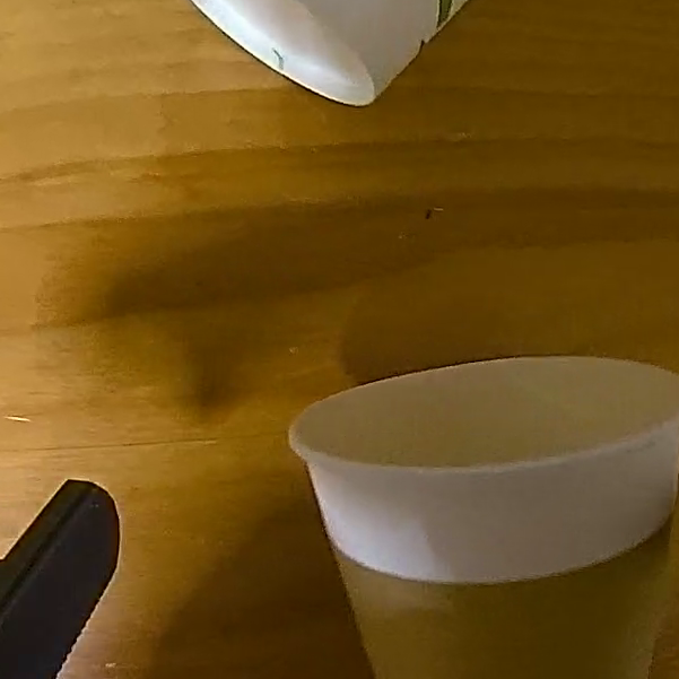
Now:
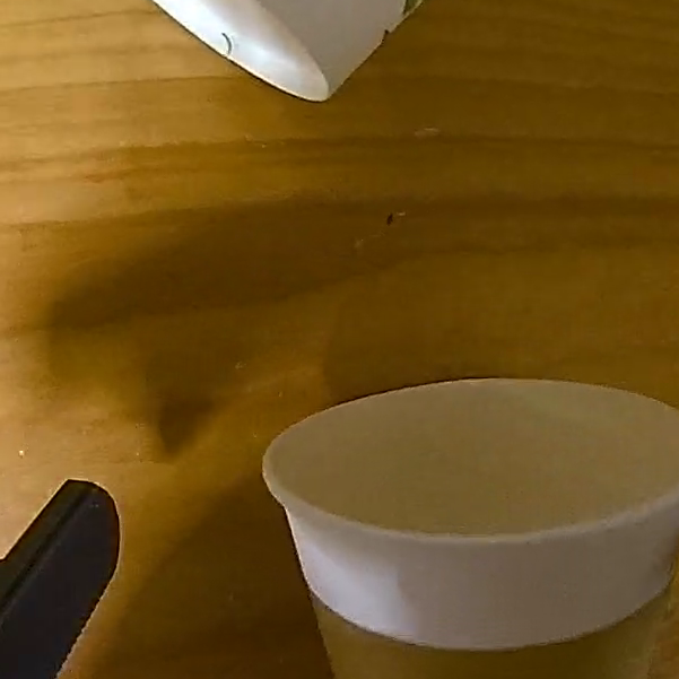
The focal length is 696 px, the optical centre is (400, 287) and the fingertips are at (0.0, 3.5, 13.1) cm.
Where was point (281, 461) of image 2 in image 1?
[309, 427]
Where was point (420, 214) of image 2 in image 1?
[456, 209]
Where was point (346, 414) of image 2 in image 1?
[379, 388]
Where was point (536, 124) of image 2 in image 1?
[556, 128]
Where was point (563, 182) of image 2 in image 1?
[583, 179]
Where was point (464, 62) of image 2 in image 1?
[489, 74]
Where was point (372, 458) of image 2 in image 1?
[398, 421]
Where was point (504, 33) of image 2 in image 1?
[523, 47]
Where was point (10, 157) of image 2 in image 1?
[79, 161]
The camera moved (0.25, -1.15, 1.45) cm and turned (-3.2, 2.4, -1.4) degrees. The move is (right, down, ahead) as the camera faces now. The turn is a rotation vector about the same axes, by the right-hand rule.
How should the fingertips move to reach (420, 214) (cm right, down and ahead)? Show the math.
Same point in image 1: (456, 209)
Lens distortion: small
Corrected for the turn = (456, 209) rotated by (3.2, -2.4, 1.4) degrees = (429, 171)
Parallax in y = 171 - 214 = -43 px
Pixels from centre = 171 - 287 = -116 px
Depth = (focal length · move down - pixels from centre · move ahead) / parallax = (696 · (-1.15) - (-116) · 1.45) / (-43) = (-800.4 - (-168.2)) / (-43) = -632.2 / (-43) = 14.7 cm
Right of the camera = (x - centre x) · depth / focal length = (420 - 400) · 14.7 / 696 = 0.4 cm
Down from the camera = (y - centre y) · depth / focal length = (214 - 287) · 14.7 / 696 = -1.5 cm
Offset = (right, down, depth) - fingertips = (0.4, -1.5, 14.7) - (0.0, 3.5, 13.1) = (0.4, -5.0, 1.6) cm
Between the fingers? no
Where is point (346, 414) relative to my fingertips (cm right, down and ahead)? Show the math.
Same point in image 1: (379, 388)
Lens distortion: small
Corrected for the turn = (379, 388) rotated by (3.2, -2.4, 1.4) degrees = (348, 348)
Parallax in y = 348 - 414 = -66 px
Pixels from centre = 348 - 287 = 61 px
Depth = (focal length · move down - pixels from centre · move ahead) / parallax = (696 · (-1.15) - 61 · 1.45) / (-66) = (-800.4 - 88.45) / (-66) = -888.85 / (-66) = 13.5 cm
Right of the camera = (x - centre x) · depth / focal length = (346 - 400) · 13.5 / 696 = -1.0 cm
Down from the camera = (y - centre y) · depth / focal length = (414 - 287) · 13.5 / 696 = 2.5 cm
Offset = (right, down, depth) - fingertips = (-1.0, 2.5, 13.5) - (0.0, 3.5, 13.1) = (-1.0, -1.0, 0.4) cm
Between the fingers? maybe
